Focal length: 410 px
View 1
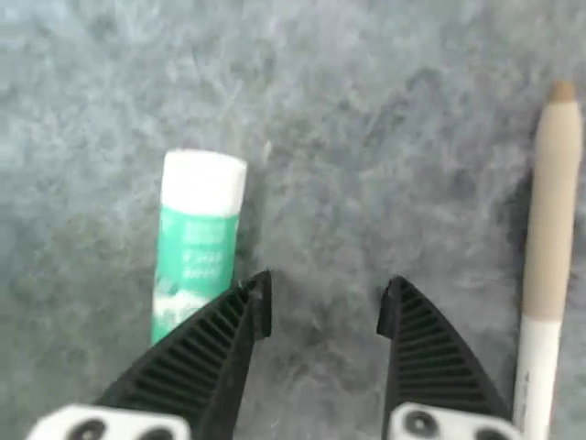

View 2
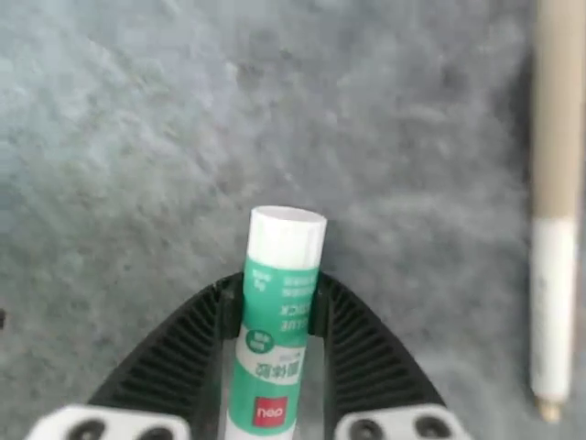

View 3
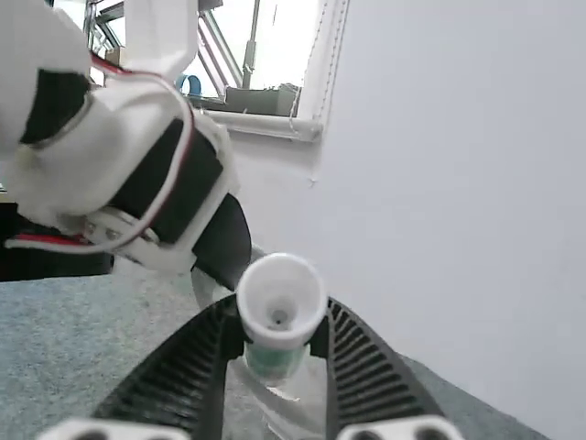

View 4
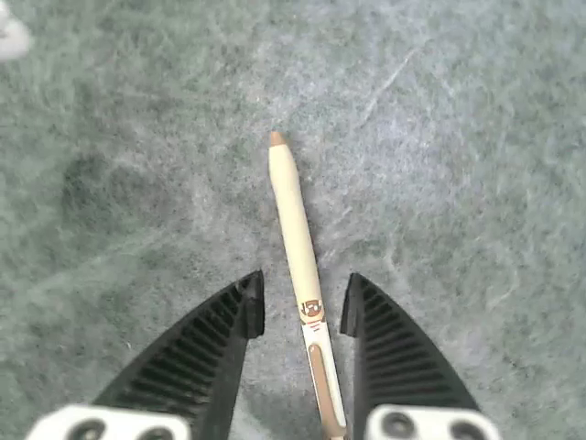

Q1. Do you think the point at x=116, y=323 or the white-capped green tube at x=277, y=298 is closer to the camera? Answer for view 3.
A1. The white-capped green tube at x=277, y=298.

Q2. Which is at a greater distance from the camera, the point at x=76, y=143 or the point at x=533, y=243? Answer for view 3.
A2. The point at x=533, y=243.

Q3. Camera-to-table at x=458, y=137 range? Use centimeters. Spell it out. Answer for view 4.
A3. Seventeen centimetres.

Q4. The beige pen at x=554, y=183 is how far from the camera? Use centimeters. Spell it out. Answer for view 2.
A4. Eleven centimetres.

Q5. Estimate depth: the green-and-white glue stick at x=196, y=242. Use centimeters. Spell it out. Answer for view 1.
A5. Twelve centimetres.

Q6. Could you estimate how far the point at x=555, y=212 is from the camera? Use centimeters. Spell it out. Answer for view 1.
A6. Twelve centimetres.

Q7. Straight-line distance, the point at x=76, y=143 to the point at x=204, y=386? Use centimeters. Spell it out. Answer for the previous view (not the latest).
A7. Seven centimetres.

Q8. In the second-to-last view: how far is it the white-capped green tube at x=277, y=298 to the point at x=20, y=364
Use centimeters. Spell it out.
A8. Thirty-three centimetres.

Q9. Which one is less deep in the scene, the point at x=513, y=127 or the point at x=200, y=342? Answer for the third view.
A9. The point at x=200, y=342.

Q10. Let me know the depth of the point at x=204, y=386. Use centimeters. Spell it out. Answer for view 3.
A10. Nine centimetres.

